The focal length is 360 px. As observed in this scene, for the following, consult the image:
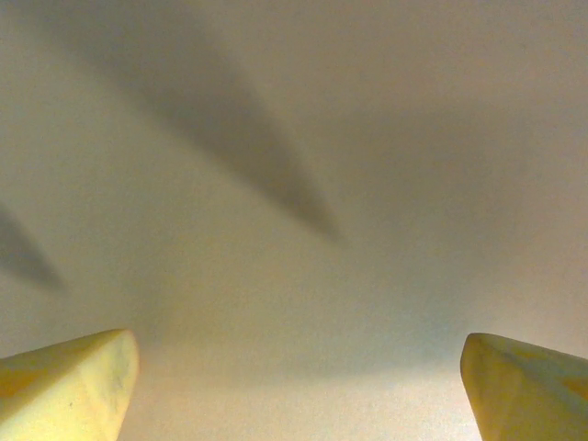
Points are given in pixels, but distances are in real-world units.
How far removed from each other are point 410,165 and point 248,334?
2.58 inches

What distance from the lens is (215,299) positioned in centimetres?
10.1

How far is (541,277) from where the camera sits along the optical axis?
10.3 centimetres

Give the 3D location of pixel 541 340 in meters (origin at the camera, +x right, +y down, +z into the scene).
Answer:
(0.074, 0.036, 0.106)

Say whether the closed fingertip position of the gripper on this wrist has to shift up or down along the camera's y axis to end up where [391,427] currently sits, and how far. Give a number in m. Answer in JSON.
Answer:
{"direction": "down", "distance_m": 0.029}

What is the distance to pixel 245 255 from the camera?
0.325ft

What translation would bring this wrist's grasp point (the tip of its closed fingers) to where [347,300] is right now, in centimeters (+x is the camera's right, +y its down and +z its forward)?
(1.4, -1.1, 0.9)

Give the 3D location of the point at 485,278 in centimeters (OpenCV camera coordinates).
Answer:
(5.5, 1.7, 10.2)

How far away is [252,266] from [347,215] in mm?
30

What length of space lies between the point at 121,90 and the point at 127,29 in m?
0.015

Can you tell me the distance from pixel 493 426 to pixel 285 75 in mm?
97

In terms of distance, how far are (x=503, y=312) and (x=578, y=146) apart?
5.1cm

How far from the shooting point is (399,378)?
106mm

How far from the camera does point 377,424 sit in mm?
108

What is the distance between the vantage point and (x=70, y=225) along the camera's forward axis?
0.316 ft

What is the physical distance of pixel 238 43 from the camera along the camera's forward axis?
91mm

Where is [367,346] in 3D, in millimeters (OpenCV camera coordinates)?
(21, 37, 104)

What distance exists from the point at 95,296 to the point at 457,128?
110 millimetres

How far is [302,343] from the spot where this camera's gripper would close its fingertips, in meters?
0.010

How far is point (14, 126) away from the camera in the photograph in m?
0.092

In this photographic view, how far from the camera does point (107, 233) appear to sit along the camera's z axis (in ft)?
0.318

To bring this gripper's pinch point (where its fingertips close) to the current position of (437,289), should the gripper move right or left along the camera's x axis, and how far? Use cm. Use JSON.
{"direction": "right", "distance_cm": 4.0}
